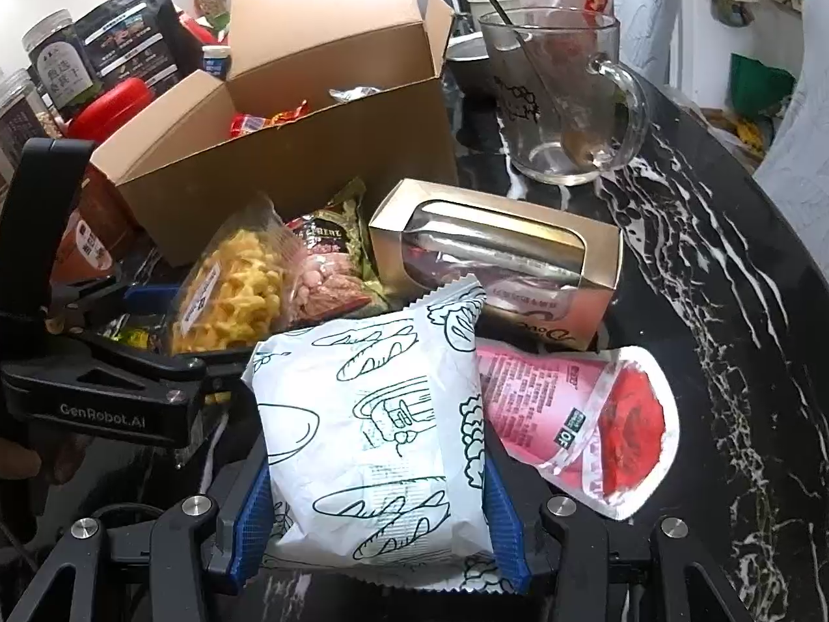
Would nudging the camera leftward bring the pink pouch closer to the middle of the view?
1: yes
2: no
2
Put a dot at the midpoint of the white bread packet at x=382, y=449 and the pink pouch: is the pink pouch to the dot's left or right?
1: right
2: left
1
